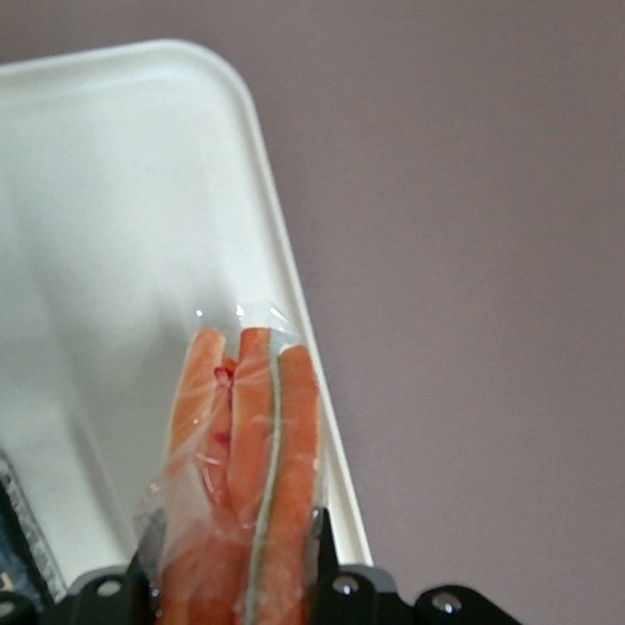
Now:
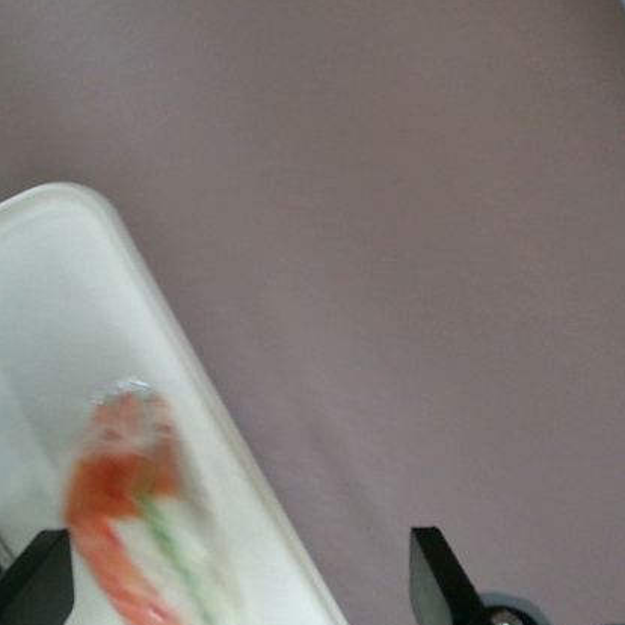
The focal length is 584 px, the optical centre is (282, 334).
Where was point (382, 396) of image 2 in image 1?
[494, 412]
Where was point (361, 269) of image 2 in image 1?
[510, 259]
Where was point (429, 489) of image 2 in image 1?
[514, 528]
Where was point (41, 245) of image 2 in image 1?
[145, 119]
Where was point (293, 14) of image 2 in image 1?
out of view
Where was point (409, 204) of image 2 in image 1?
[581, 198]
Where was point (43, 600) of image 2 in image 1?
on the gripper
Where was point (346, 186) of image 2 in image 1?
[519, 155]
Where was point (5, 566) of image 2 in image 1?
[22, 520]
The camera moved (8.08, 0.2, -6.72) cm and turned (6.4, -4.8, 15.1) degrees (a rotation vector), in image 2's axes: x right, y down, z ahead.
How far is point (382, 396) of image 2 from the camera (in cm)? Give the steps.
Same point in image 1: (494, 412)
Lens distortion: small
With the camera's turn undone = (494, 412) rotated by (-6.4, 4.8, -15.1) degrees = (578, 415)
Disparity in x = 578 - 382 = 196 px
Pixels from centre = 578 - 282 = 296 px
Depth = (focal length * move right - pixels from centre * move ahead) / disparity = (584 * 8.08 - 296 * (-6.72)) / 196 = (4718.72 - (-1989.12)) / 196 = 6707.84 / 196 = 34.2 cm
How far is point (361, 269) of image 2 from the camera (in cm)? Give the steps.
Same point in image 1: (510, 259)
Lens distortion: small
With the camera's turn undone = (510, 259) rotated by (-6.4, 4.8, -15.1) degrees = (544, 258)
Disparity in x = 544 - 361 = 183 px
Pixels from centre = 544 - 282 = 262 px
Depth = (focal length * move right - pixels from centre * move ahead) / disparity = (584 * 8.08 - 262 * (-6.72)) / 183 = (4718.72 - (-1760.64)) / 183 = 6479.36 / 183 = 35.4 cm
